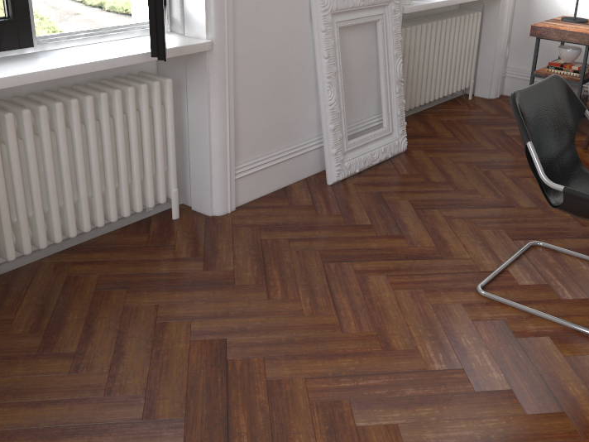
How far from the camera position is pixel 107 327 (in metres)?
2.86

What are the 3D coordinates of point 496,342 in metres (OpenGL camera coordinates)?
(0.78, -0.47, -2.79)

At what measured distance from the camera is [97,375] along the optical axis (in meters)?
2.59

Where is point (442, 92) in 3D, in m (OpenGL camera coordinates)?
(1.15, 1.01, -5.65)

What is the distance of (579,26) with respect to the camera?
515 centimetres

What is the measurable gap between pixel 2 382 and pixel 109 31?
1.62m

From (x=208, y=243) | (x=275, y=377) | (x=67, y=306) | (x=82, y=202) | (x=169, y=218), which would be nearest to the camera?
(x=275, y=377)

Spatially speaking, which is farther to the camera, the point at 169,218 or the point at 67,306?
the point at 169,218

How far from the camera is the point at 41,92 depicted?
10.8 ft

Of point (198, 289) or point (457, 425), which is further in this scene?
point (198, 289)

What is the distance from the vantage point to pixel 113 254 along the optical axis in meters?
3.41

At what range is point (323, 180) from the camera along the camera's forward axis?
4302 millimetres

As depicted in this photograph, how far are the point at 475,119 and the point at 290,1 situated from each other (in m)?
2.26

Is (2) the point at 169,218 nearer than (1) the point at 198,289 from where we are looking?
No

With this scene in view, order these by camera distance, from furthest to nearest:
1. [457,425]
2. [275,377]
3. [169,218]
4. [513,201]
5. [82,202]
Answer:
1. [513,201]
2. [169,218]
3. [82,202]
4. [275,377]
5. [457,425]

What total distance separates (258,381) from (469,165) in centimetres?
254

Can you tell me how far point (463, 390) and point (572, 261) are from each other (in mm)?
1214

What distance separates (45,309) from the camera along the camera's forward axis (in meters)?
2.97

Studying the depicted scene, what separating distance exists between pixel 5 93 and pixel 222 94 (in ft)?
3.17

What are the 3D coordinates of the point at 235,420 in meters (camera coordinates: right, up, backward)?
(-0.19, -0.64, -2.38)

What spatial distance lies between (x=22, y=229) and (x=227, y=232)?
0.96m

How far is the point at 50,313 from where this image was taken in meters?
2.95

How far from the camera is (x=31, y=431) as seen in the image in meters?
2.33
